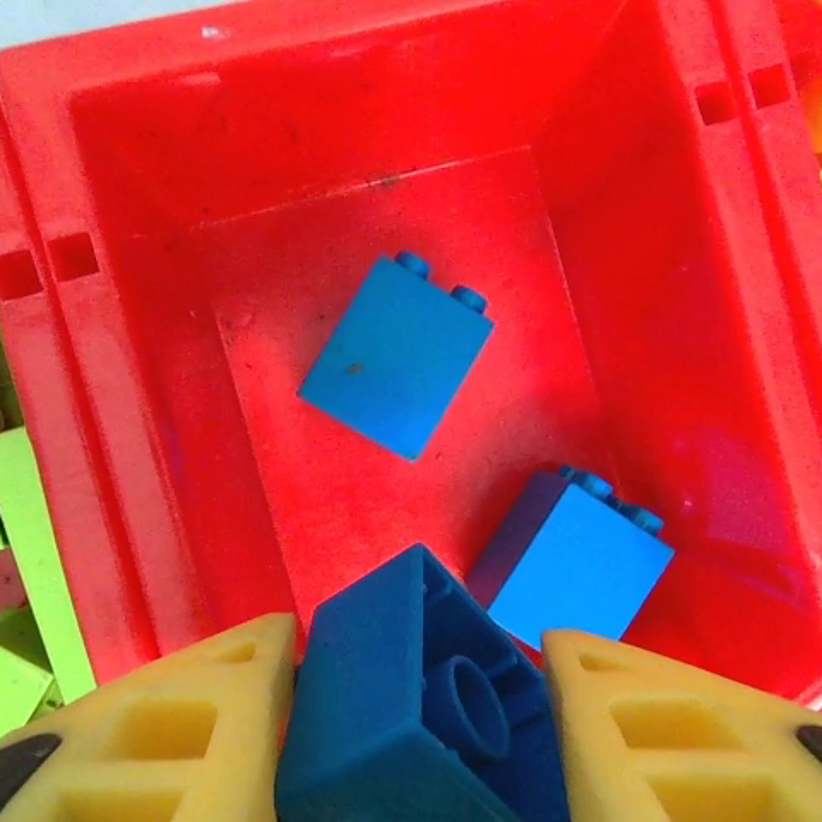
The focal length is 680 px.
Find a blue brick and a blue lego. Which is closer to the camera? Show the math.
Blue brick: pixel (577, 557), depth ≈ 15.9 cm
Blue lego: pixel (440, 718), depth ≈ 7.1 cm
Depths: 7.1 < 15.9
Answer: blue lego
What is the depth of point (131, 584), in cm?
10.5
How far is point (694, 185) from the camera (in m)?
0.121
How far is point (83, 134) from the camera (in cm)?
10.7
